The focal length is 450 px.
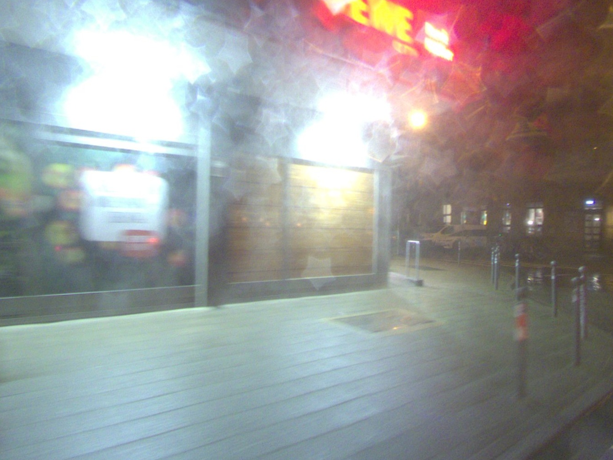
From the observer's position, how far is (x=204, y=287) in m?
6.99

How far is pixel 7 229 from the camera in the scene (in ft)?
17.3

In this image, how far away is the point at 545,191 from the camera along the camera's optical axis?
33.8 metres

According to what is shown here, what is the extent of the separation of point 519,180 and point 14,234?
36.8 meters

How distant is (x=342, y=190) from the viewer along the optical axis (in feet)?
29.9

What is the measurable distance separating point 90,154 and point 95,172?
0.82ft

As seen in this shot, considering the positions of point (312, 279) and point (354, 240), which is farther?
point (354, 240)

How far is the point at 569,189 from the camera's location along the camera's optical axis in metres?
32.2

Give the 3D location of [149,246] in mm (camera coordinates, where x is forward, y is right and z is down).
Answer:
(6498, -2314, 235)

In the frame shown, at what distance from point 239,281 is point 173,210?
1.62m

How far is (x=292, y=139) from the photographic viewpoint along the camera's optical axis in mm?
8169

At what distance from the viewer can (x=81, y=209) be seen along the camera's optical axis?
19.1 ft

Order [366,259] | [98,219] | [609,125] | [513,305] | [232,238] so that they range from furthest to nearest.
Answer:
[609,125] > [366,259] > [513,305] > [232,238] > [98,219]

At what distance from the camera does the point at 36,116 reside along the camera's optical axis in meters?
5.45

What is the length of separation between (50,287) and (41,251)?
47 cm

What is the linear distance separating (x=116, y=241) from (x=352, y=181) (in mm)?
4885

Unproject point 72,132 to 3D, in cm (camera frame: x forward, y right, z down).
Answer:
(574, -311, -125)

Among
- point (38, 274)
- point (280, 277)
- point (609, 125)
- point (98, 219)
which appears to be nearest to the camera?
point (38, 274)

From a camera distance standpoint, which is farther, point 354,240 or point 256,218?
point 354,240

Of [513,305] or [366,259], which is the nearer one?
[513,305]

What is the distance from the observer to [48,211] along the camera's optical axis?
18.4ft

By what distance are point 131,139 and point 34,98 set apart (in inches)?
52.0

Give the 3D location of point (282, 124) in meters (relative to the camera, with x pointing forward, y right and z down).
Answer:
(8.06, -0.44, -1.81)
